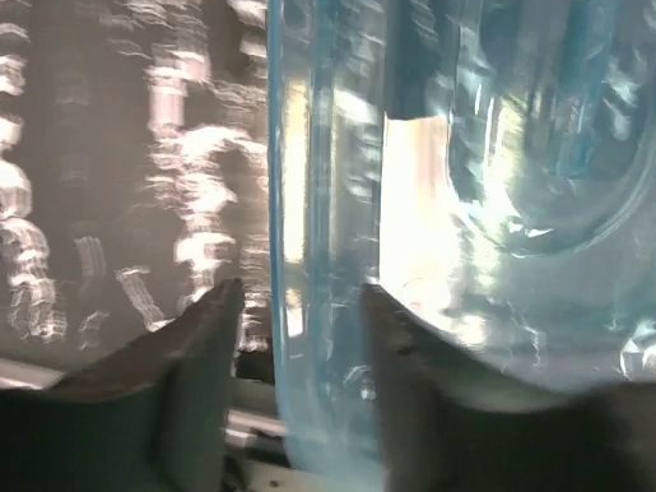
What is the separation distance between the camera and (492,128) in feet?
0.789

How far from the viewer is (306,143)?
0.255m

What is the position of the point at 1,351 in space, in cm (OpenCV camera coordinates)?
(-23.1, 7.5, 34.2)

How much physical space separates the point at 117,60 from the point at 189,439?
237 millimetres

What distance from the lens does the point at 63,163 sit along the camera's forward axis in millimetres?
286

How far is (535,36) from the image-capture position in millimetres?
225

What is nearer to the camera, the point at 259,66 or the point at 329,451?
the point at 259,66

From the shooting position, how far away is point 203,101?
26.2cm

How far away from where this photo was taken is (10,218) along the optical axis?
0.304 meters

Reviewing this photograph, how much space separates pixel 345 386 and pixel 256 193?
12.5 centimetres

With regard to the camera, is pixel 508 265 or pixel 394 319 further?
pixel 508 265

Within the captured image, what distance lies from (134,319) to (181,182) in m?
0.099

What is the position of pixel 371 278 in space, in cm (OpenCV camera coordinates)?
(2.4, 1.8, 27.5)

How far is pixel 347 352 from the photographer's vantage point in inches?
11.39

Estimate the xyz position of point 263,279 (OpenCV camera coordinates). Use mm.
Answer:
(-38, 20, 291)

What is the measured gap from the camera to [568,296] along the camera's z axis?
26.3 centimetres

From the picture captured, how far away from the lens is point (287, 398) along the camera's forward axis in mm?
311

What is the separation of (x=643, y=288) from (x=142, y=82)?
11.24 inches

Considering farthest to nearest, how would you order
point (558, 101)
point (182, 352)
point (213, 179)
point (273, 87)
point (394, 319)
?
point (213, 179) → point (273, 87) → point (558, 101) → point (394, 319) → point (182, 352)

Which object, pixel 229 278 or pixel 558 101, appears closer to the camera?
pixel 558 101

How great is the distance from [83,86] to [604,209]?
0.282 meters

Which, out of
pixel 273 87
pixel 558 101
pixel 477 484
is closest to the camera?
pixel 477 484

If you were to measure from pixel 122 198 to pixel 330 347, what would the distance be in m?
0.150
